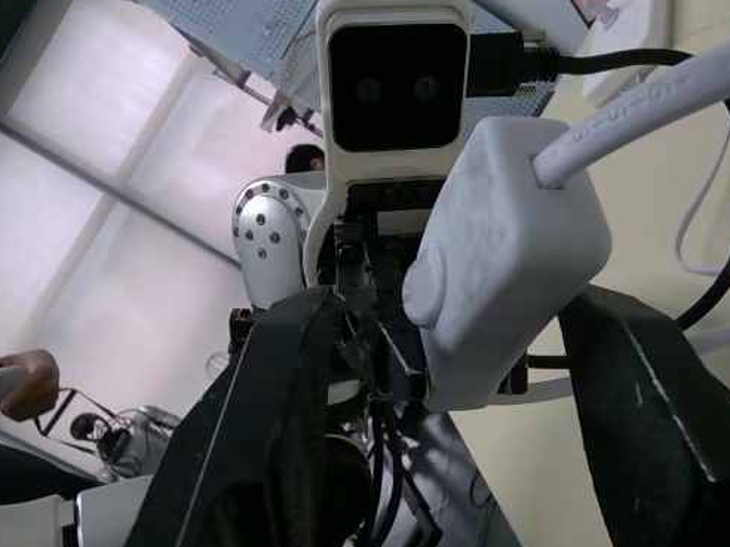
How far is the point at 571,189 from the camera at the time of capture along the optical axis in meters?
0.07

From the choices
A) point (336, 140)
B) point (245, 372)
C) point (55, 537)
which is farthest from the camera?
point (55, 537)

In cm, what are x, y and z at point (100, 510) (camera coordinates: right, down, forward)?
(-13.7, 12.3, 31.0)

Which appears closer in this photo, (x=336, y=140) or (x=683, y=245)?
(x=336, y=140)

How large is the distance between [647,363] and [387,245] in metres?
0.12

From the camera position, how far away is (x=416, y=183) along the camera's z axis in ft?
0.65

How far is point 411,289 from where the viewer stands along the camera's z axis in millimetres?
99

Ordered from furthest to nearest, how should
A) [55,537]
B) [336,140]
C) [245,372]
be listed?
[55,537] > [336,140] > [245,372]

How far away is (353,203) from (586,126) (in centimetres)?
13.1

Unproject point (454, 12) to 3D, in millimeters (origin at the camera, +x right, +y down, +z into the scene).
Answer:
(26, -75, 164)

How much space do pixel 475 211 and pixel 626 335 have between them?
0.082 feet

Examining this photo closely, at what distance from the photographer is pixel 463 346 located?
0.09 m

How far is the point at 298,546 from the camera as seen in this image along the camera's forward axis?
0.07 meters

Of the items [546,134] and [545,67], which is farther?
[545,67]

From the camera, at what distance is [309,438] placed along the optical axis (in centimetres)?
7.4

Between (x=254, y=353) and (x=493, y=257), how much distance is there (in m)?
0.03

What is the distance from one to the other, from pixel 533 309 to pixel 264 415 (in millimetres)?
38

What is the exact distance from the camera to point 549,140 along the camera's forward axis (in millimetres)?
76

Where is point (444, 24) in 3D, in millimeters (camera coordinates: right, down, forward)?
(23, -71, 163)

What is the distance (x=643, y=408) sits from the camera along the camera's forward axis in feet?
0.22

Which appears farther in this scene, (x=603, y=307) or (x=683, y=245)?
(x=683, y=245)

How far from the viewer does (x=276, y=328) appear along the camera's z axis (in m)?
0.08

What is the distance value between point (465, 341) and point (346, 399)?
229 millimetres
